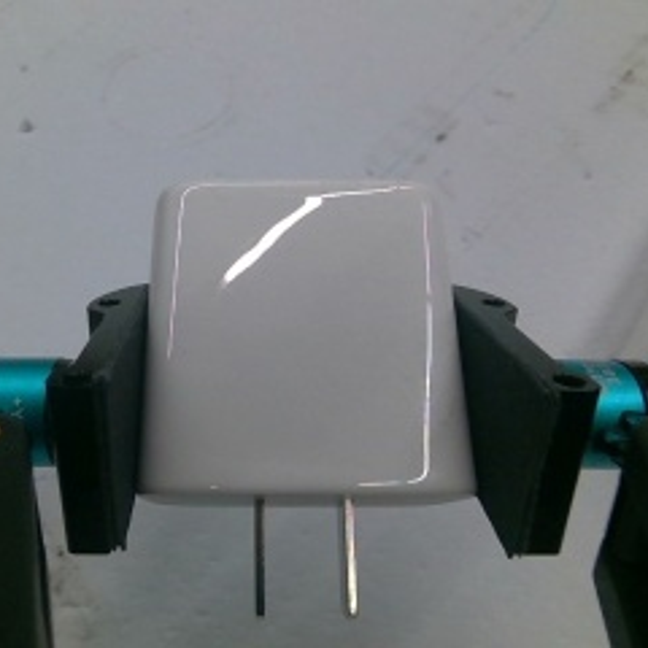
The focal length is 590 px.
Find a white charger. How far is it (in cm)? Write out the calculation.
Location: (303, 406)
Edge pixels: (147, 398), (463, 398)
Span in the image = 463 - 147 = 316 px
Actual span ~ 4.8 cm
Distance from the camera = focal length * actual span / span in the image = 590 * 4.8 / 316 = 9.0 cm
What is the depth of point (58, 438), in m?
0.075
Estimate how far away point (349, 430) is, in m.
0.087
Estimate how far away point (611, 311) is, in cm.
17.1
